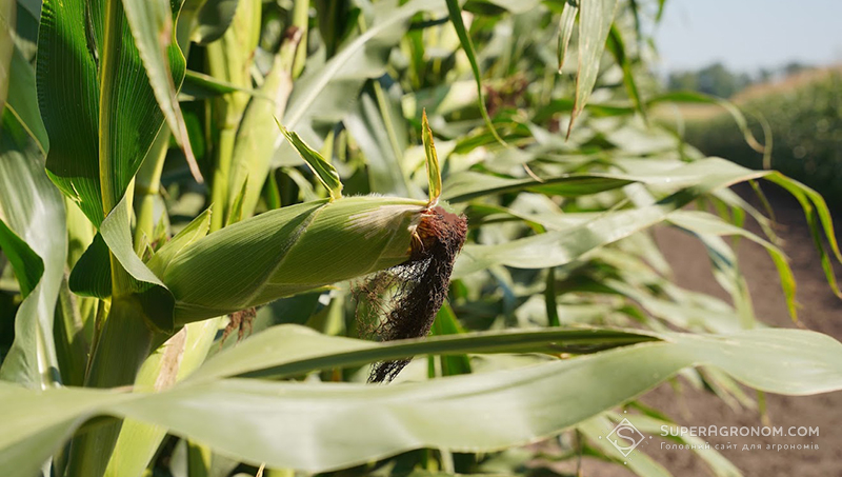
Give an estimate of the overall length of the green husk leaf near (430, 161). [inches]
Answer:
approx. 2.4 inches
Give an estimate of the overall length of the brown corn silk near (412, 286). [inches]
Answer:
approx. 5.5 inches
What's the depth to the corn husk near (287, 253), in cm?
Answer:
approx. 57.3 centimeters
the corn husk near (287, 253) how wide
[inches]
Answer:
approx. 2.1 inches
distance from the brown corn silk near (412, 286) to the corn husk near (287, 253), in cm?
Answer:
approx. 13.7 centimeters
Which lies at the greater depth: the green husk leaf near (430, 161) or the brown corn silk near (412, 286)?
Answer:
the brown corn silk
